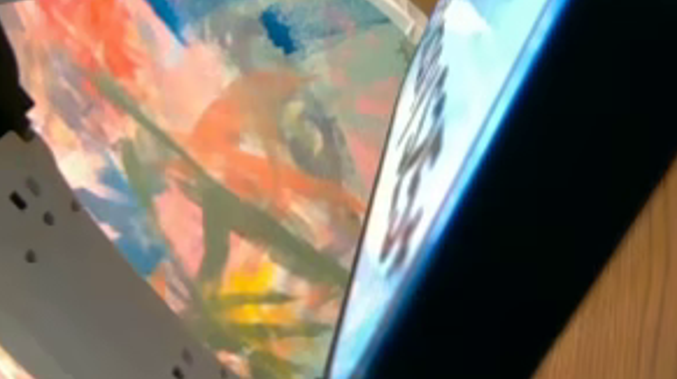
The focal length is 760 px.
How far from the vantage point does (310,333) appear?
1.334 metres

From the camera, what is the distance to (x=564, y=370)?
51.0 cm

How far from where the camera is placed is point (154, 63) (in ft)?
3.456

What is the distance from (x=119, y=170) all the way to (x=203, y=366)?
0.912m

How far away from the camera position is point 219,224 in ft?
4.064

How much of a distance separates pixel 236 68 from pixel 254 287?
44.7 centimetres

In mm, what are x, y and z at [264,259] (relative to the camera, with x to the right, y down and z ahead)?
(-119, 113, 1251)

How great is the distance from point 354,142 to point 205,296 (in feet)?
1.686

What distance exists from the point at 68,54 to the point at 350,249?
0.500 meters

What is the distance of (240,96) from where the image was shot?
103.7 centimetres

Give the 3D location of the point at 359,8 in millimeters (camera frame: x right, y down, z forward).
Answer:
(26, -214, 882)

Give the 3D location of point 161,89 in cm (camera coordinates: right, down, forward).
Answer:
(-24.9, -14.3, 108.4)

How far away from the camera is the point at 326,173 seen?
107.5 cm

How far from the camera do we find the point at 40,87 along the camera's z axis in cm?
116.8

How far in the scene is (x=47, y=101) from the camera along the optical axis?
3.882 ft

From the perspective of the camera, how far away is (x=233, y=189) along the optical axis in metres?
1.170
